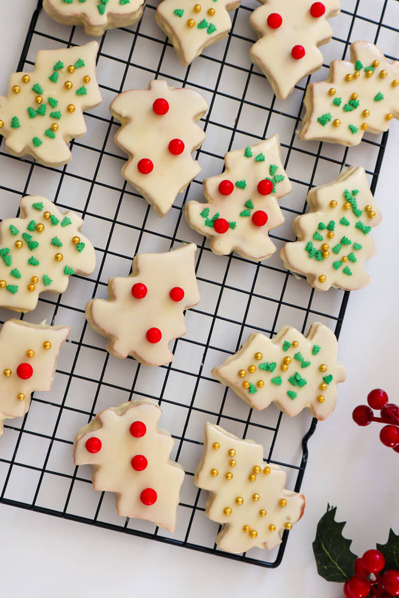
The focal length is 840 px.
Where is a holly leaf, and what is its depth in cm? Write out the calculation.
Location: (332, 549)
Endpoints: (328, 505), (338, 581)
Size in the image = sqrt((338 - 328)^2 + (581 - 505)^2) = 77 px
Real size ≈ 4.9 cm
Distance = focal length * real size / size in the image = 840 * 4.9 / 77 = 53.5 cm
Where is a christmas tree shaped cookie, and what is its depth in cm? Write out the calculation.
Location: (159, 140)
Endpoints: (157, 80), (161, 216)
Size in the image = sqrt((161 - 157)^2 + (216 - 80)^2) = 136 px
Real size ≈ 8.4 cm
Distance = focal length * real size / size in the image = 840 * 8.4 / 136 = 51.9 cm
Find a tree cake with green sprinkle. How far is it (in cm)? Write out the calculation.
Location: (286, 371)
Endpoints: (212, 371), (344, 371)
Size in the image = 344 - 212 = 132 px
Real size ≈ 8.3 cm
Distance = focal length * real size / size in the image = 840 * 8.3 / 132 = 52.8 cm
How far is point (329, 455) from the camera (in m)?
0.56
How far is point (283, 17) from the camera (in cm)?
52.7
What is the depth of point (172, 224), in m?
0.53
